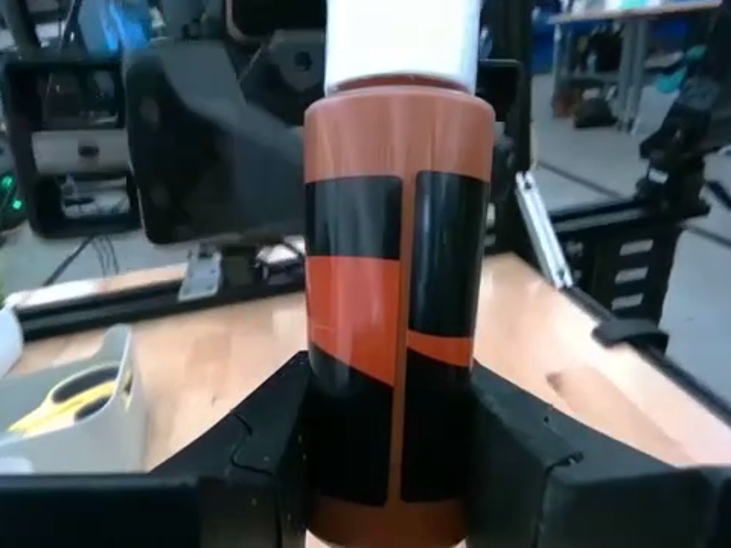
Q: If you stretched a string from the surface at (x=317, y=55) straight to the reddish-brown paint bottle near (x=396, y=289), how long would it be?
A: Approximately 12.9 centimeters
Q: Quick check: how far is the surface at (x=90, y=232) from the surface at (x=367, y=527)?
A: Approximately 13.2 centimeters
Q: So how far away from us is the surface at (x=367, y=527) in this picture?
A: Approximately 8.2 centimeters
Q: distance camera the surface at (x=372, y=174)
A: Approximately 7.7 centimeters
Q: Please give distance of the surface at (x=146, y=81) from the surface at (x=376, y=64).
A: Approximately 8.3 centimeters
